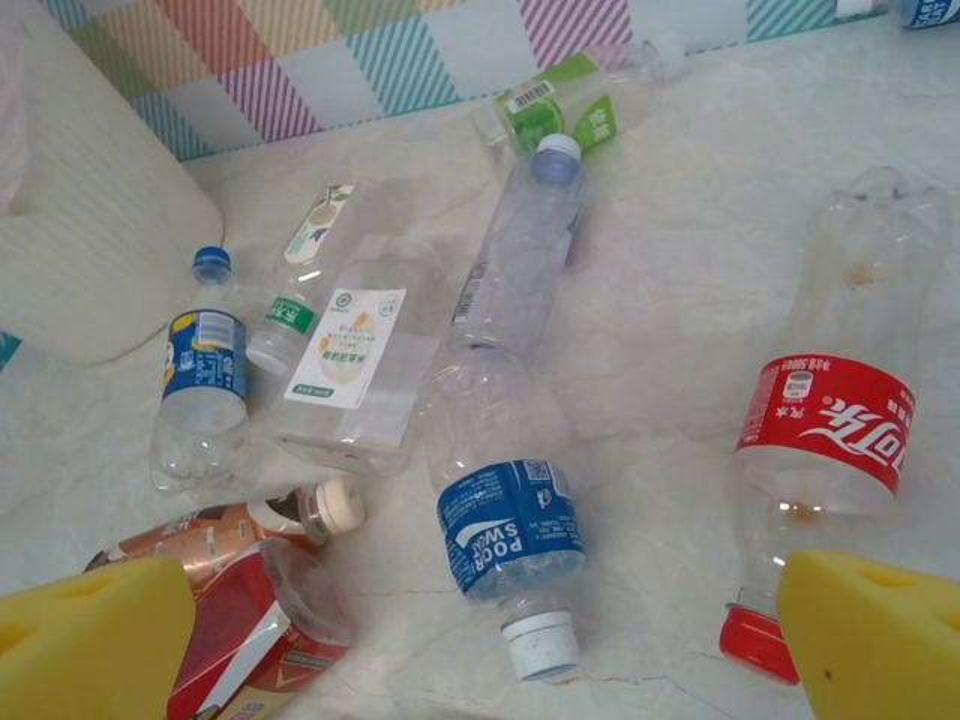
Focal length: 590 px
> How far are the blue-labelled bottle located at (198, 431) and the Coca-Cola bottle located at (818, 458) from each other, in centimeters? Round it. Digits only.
36
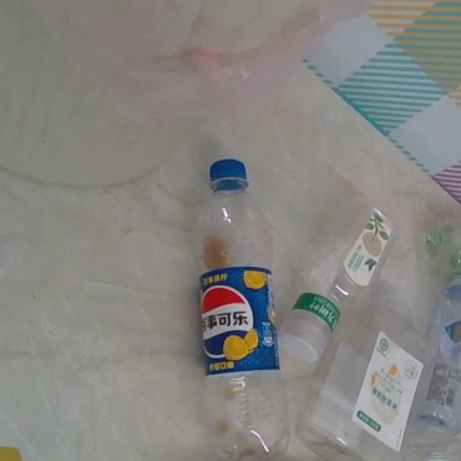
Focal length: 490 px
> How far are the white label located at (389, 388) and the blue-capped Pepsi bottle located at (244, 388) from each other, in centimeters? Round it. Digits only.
14
